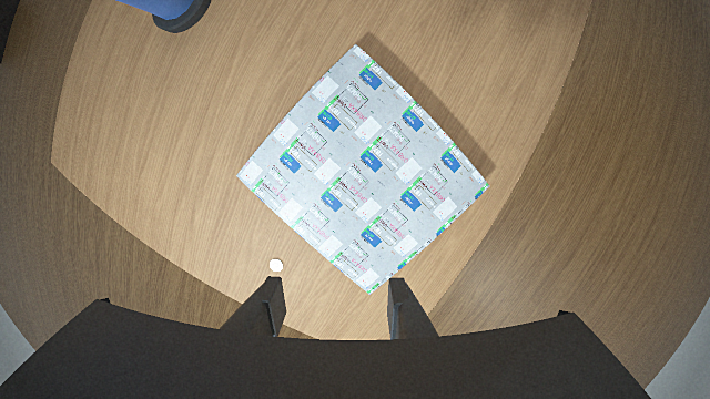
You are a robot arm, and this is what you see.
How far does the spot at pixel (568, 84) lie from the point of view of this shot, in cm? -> 80.4 centimetres.
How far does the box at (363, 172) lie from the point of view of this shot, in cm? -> 28.3 centimetres.
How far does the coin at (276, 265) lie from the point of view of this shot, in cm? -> 34.4 centimetres.
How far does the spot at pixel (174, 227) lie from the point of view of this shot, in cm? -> 33.7 centimetres.
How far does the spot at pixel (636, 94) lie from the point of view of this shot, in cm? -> 77.9 centimetres.
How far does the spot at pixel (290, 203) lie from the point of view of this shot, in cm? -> 29.4 centimetres.
